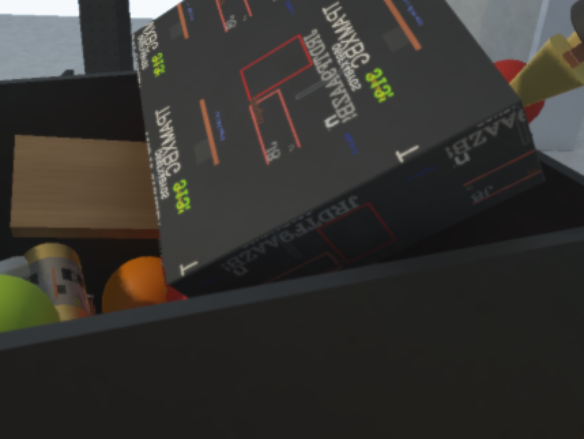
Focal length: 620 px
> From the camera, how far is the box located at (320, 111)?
29.5 cm
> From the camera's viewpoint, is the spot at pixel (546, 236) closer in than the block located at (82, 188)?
yep
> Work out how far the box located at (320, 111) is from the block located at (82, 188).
17.2 cm
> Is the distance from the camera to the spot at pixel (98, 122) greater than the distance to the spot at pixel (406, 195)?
yep
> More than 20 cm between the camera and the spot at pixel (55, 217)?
yep
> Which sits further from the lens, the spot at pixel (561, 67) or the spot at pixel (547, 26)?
the spot at pixel (547, 26)
